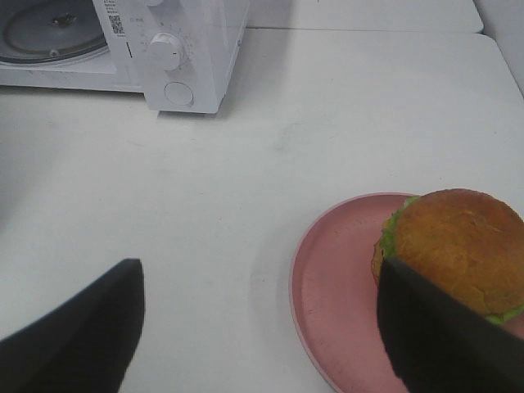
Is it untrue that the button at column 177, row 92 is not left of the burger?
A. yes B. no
A
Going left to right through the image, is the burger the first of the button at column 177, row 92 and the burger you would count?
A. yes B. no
B
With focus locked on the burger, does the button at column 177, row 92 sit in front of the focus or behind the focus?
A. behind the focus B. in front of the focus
A
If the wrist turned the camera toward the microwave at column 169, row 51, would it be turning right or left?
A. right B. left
B
